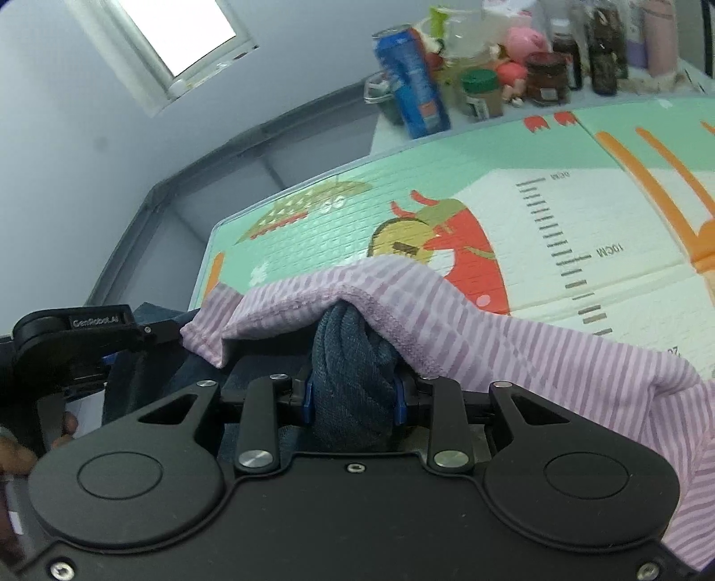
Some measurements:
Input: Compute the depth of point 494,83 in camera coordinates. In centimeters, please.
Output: 34.3 centimeters
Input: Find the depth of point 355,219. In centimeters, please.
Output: 37.0 centimeters
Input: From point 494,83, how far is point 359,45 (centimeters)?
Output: 78.9 centimeters
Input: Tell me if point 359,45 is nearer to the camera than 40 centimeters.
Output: No
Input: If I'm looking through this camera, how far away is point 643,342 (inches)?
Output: 6.4 inches
